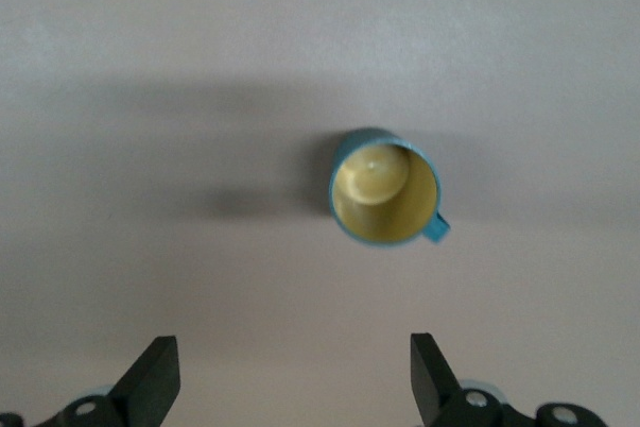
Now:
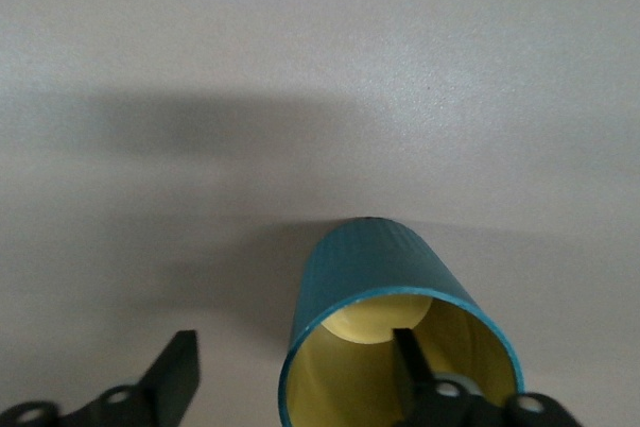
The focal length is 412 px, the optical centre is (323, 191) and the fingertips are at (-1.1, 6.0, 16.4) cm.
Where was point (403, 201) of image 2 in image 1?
[389, 117]
